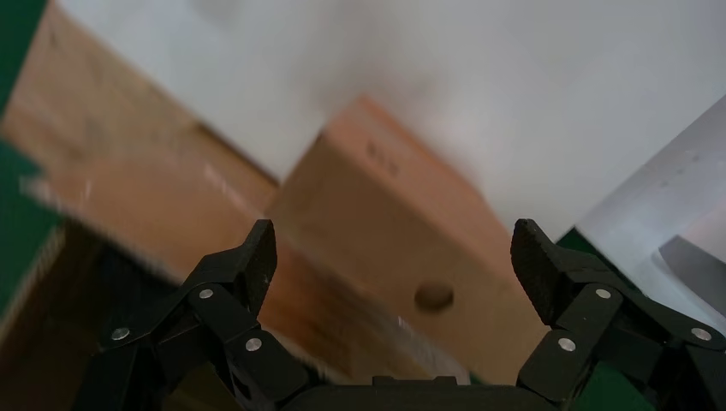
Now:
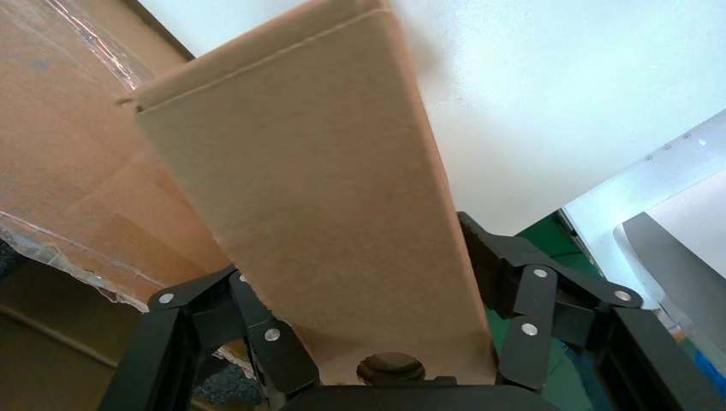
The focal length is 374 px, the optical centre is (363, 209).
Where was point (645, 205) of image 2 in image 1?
[677, 228]
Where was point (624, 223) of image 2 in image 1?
[661, 249]
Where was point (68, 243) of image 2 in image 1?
hidden
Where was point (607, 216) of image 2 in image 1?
[640, 243]
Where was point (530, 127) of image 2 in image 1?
[512, 175]
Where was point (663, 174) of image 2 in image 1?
[685, 196]
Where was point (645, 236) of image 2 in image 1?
[685, 258]
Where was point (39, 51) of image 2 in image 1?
[175, 180]
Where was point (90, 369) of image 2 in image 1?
out of view
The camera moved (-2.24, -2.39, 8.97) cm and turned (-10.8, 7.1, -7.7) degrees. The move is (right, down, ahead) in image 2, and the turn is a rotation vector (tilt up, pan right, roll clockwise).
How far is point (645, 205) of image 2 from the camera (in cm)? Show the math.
In image 1: (677, 228)
Lens distortion: small
Without the rotation = (677, 228) rotated by (10.8, -7.1, 7.7) degrees = (604, 194)
Shift in x = 604 - 645 = -41 px
Pixels from centre = 604 - 363 = 241 px
Depth = (focal length * move right - pixels from centre * move ahead) / shift = (374 * (-2.24) - 241 * 8.97) / (-41) = (-837.76 - 2161.77) / (-41) = -2999.53 / (-41) = 73.2 cm
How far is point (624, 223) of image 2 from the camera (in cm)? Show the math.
In image 1: (661, 249)
Lens distortion: small
Without the rotation = (661, 249) rotated by (10.8, -7.1, 7.7) degrees = (587, 211)
Shift in x = 587 - 624 = -37 px
Pixels from centre = 587 - 363 = 224 px
Depth = (focal length * move right - pixels from centre * move ahead) / shift = (374 * (-2.24) - 224 * 8.97) / (-37) = (-837.76 - 2009.28) / (-37) = -2847.04 / (-37) = 76.9 cm
